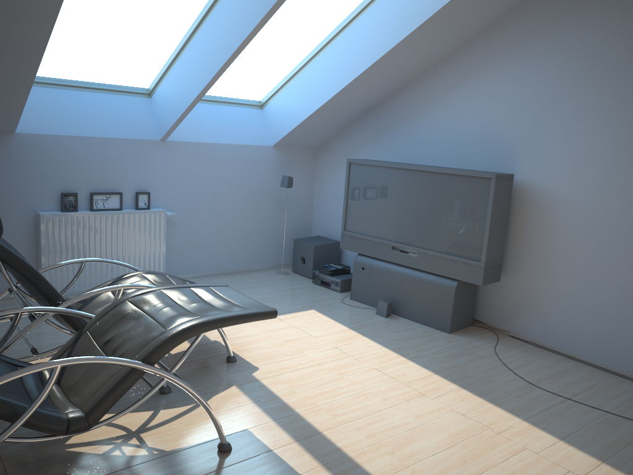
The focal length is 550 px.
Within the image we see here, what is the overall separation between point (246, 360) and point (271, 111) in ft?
11.2

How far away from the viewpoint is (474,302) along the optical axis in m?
5.11

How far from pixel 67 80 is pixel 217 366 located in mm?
3243

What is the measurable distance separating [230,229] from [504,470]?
4.22 meters

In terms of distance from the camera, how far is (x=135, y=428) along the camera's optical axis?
3.02 meters

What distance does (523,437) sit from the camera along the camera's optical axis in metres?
3.21

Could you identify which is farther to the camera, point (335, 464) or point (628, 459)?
point (628, 459)

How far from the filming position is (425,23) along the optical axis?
4660mm

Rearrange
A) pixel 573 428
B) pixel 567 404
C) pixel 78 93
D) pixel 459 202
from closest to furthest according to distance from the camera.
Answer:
pixel 573 428
pixel 567 404
pixel 459 202
pixel 78 93

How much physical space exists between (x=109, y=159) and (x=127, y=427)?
3.11 m

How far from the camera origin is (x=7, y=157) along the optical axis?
481 cm

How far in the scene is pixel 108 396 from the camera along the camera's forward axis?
246 centimetres

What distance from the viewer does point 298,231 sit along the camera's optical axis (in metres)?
6.97

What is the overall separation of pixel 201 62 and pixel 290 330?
8.12ft

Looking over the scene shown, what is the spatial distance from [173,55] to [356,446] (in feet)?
13.0

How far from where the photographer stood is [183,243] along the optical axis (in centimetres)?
601

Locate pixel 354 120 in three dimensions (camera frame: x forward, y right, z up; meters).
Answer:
(6.34, 0.44, 1.35)

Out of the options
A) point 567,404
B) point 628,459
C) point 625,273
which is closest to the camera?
point 628,459

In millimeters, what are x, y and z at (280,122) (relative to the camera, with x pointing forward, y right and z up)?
(6340, -418, 1333)

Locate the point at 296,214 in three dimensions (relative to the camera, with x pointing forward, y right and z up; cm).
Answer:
(690, -25, 29)

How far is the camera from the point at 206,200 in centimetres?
609

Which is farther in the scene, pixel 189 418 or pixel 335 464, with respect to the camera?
pixel 189 418
